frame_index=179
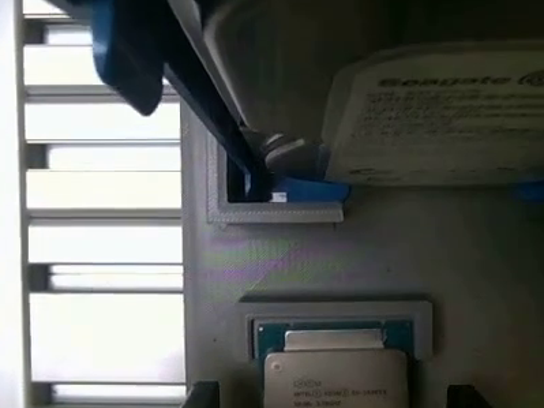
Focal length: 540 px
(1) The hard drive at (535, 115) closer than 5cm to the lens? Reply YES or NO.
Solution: NO
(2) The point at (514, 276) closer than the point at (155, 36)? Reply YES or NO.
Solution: NO
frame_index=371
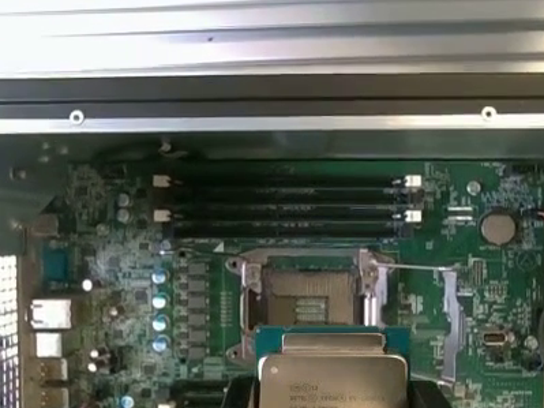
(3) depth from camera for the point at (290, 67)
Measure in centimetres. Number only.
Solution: 35.1
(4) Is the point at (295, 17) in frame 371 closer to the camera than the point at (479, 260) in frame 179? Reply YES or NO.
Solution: NO
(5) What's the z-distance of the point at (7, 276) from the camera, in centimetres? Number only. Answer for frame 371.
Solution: 29.5
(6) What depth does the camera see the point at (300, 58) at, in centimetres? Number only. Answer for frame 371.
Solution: 35.2
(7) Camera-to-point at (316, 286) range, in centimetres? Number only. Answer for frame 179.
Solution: 16.6
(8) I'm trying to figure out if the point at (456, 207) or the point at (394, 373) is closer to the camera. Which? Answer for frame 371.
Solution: point at (394, 373)
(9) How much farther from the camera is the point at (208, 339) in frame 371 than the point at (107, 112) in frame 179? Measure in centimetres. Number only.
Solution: 15.2
